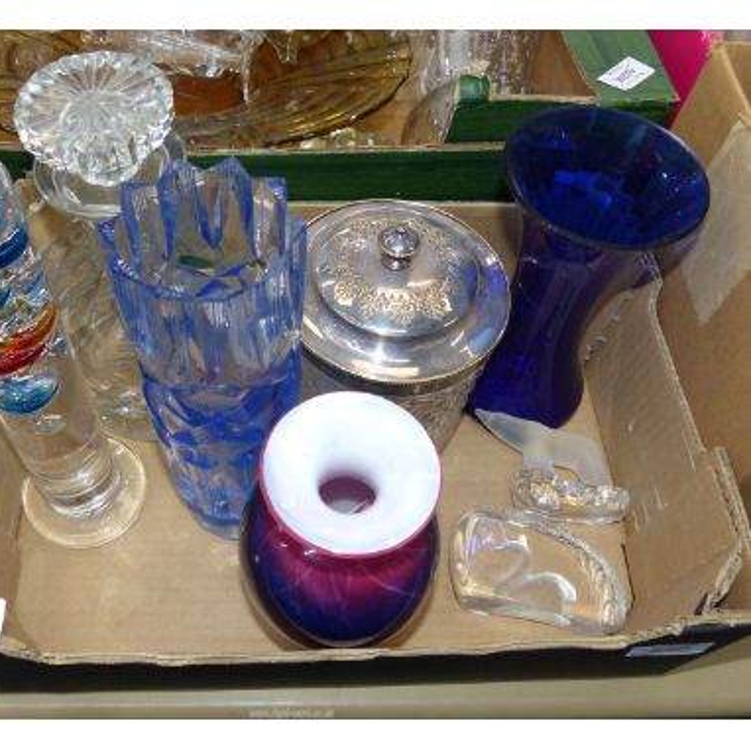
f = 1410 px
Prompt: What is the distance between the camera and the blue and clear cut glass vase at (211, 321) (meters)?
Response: The blue and clear cut glass vase at (211, 321) sits about 0.736 meters away.

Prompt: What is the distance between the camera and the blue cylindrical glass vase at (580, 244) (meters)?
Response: The blue cylindrical glass vase at (580, 244) sits about 0.792 meters away.

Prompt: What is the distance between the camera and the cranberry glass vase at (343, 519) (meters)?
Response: The cranberry glass vase at (343, 519) sits about 0.696 meters away.

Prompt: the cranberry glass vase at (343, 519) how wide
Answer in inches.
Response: About 3.9 inches, judging by the image.

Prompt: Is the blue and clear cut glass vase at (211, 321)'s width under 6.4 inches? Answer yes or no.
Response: yes

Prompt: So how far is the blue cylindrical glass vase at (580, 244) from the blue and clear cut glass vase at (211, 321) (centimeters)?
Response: I get 21.7 centimeters.

